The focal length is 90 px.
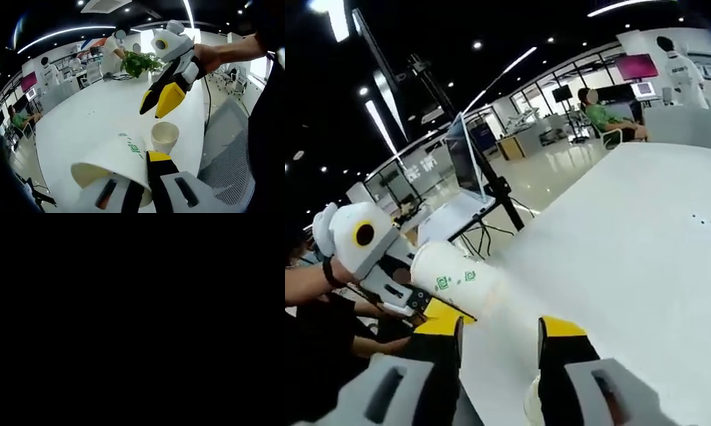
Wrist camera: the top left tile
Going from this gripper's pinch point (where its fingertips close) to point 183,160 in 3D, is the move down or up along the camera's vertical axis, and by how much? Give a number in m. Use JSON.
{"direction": "down", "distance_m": 0.130}

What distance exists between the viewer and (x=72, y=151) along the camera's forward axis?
28.6 centimetres

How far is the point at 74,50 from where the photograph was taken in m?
3.32

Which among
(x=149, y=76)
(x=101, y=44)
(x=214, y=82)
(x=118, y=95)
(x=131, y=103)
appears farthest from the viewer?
(x=101, y=44)

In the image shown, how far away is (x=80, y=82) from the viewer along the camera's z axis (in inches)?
90.39

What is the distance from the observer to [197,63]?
127 mm

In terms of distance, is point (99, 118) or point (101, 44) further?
point (101, 44)

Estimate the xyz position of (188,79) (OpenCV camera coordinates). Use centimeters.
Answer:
(6.0, -3.7, 11.8)

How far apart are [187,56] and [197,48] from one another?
46mm

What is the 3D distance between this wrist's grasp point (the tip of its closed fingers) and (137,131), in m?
0.27

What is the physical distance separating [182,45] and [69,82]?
112.8 cm

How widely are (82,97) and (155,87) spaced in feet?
2.62

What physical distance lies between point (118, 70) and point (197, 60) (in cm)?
142.4

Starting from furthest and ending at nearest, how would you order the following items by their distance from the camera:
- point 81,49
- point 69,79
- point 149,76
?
point 81,49 → point 69,79 → point 149,76

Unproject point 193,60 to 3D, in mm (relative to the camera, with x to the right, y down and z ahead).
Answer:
(80, -76, 128)

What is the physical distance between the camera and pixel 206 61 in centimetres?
16.7

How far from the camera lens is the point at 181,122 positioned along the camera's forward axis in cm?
40.4

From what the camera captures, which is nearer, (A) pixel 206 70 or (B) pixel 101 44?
(A) pixel 206 70

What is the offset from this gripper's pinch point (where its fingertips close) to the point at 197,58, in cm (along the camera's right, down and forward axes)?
(9.7, -13.6, 0.8)

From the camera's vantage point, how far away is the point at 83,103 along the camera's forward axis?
0.62 meters

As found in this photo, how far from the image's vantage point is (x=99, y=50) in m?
3.27

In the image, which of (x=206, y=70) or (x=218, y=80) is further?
(x=218, y=80)

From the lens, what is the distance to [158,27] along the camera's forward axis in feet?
13.39

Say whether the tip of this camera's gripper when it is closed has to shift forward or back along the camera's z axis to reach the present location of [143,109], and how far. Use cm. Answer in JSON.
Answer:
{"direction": "forward", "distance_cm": 7.7}

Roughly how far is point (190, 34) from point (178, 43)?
5612 millimetres

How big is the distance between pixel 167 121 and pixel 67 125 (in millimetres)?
588

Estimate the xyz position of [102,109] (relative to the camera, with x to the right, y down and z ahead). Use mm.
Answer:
(-264, 21, 541)
